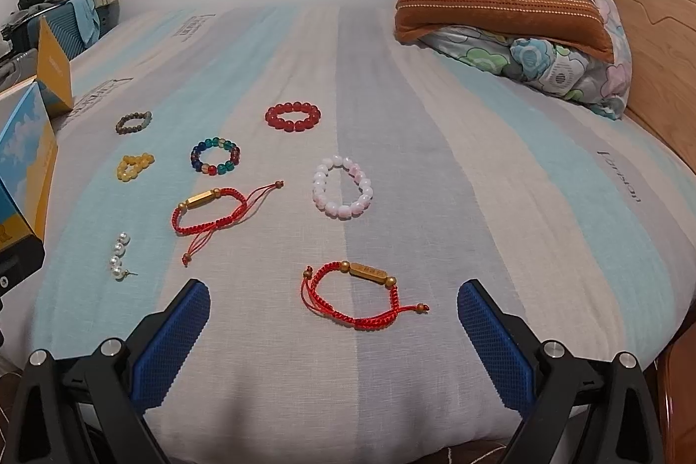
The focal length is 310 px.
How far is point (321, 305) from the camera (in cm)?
20.8
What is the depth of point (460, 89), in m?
0.590
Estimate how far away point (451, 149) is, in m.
0.380
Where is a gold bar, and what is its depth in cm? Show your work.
Location: (360, 270)
Opposite edges: (349, 267), (386, 278)
Apparent span = sqrt((386 - 349)^2 + (278 - 267)^2) = 39 px
Real span ≈ 2.9 cm
Distance = focal length * real span / apparent span = 310 * 2.9 / 39 = 23.1 cm
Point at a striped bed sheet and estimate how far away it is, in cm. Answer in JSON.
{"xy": [581, 223], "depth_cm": 28.9}
